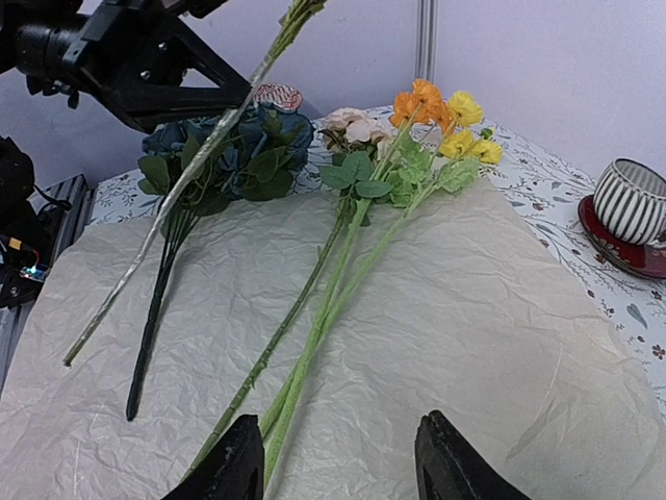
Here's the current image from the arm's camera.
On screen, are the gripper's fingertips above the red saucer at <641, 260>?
No.
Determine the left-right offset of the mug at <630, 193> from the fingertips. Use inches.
Roughly 12.4 inches right.
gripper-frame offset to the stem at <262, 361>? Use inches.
The fingertips will meet the stem at <262, 361> after a gripper-frame move of 2.1 inches left, 3.7 inches down and 5.0 inches forward.
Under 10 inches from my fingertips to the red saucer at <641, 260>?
No.
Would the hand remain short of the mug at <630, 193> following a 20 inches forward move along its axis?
No.
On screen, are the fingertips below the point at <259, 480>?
No.
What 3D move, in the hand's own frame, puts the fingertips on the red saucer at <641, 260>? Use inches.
Go 13.5 inches right, 2.0 inches down and 7.7 inches forward.
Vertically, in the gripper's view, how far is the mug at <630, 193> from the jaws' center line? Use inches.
Target offset 0.7 inches up.
